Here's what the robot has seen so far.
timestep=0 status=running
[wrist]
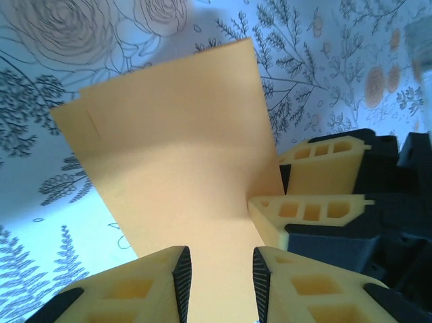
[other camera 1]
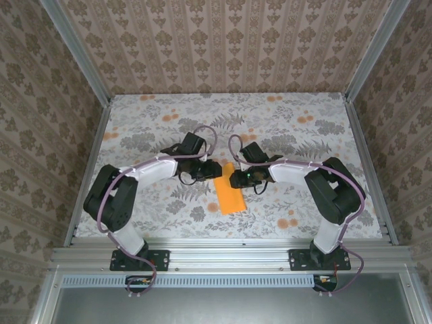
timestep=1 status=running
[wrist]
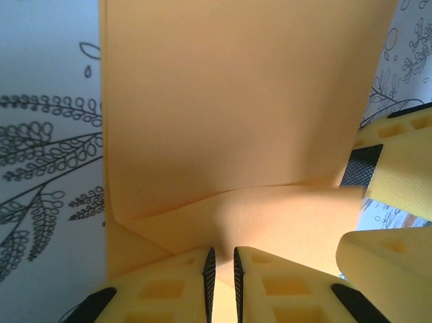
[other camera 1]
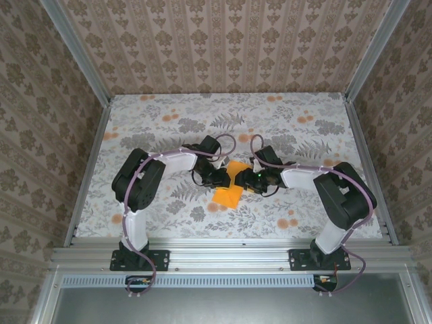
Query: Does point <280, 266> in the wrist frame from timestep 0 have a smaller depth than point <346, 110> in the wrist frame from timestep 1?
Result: yes
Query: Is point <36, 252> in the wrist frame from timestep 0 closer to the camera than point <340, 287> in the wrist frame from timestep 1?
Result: no
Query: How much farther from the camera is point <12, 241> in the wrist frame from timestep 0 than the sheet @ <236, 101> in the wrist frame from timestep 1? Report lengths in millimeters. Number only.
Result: 30
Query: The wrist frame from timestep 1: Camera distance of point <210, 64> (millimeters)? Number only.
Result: 65
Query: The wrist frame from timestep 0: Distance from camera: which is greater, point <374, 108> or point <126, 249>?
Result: point <374, 108>
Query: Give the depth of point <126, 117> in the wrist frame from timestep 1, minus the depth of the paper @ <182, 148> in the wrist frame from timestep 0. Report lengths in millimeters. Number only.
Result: -78
